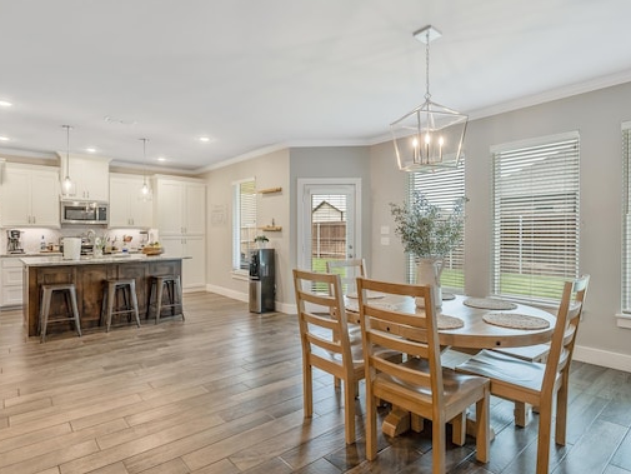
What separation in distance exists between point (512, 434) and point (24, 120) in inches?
242

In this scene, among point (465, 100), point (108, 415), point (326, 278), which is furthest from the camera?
point (465, 100)

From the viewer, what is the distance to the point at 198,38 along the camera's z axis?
2.82 m

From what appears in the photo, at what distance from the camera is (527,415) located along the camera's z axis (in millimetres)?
2490

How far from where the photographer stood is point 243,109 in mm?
4443

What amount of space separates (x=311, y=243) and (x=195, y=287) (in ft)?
11.1

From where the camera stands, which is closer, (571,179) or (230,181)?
(571,179)

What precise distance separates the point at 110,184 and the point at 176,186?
3.91 feet

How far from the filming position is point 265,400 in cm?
284

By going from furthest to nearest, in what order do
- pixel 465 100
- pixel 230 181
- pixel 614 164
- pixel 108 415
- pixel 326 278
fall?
pixel 230 181, pixel 465 100, pixel 614 164, pixel 108 415, pixel 326 278

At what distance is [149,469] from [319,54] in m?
3.06

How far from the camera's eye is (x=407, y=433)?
2.36m

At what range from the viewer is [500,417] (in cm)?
257

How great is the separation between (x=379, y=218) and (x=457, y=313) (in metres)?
3.23

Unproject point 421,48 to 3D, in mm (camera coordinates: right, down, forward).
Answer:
(831, -1471, 2945)

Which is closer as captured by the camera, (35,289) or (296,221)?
(35,289)

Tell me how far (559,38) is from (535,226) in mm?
1854

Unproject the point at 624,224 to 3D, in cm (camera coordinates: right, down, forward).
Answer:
(279, -11, 336)

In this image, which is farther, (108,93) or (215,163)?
(215,163)

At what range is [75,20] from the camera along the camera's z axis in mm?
2597

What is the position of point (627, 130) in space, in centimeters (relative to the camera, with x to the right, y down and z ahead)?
(282, -96, 336)

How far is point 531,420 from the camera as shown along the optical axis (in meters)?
2.49

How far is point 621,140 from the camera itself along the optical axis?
3371mm
